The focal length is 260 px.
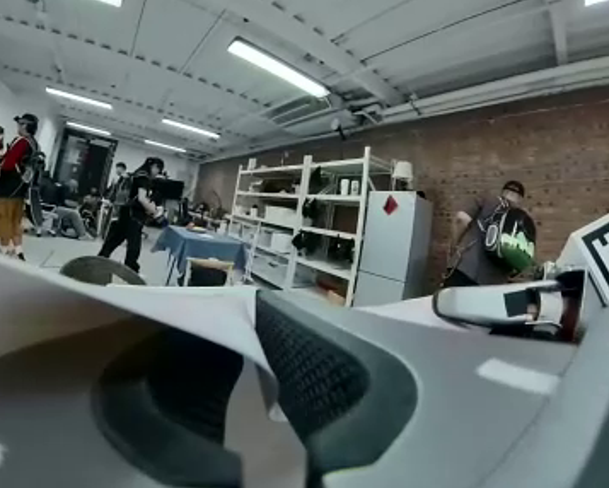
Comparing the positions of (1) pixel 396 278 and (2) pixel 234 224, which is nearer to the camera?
(1) pixel 396 278

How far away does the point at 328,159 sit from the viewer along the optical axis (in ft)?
13.584

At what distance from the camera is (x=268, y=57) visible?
1.921 meters

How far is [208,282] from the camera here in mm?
2090

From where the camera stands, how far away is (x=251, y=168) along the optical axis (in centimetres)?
470.7

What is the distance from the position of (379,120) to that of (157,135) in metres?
4.238

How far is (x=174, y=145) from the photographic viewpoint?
4598mm

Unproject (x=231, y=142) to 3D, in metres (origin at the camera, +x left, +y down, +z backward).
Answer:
(1.517, -2.119, -4.978)

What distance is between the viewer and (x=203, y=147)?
4.936 m

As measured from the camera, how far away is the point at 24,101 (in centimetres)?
262.7

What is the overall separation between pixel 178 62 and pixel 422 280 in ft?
13.422

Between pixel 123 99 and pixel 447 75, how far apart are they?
5.380m

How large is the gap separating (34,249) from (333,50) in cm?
461.6

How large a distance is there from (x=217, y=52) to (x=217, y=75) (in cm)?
61.4

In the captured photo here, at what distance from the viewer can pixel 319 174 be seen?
3441 millimetres

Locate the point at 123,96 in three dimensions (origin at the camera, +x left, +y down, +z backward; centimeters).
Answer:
(337.5, -266.4, -350.6)

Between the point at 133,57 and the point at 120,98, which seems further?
the point at 120,98

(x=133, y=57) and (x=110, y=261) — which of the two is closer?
(x=110, y=261)

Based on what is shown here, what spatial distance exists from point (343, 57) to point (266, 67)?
0.872 m

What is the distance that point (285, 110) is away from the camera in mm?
3721

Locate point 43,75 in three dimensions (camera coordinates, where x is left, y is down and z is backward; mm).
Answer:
(4689, -2786, -2456)
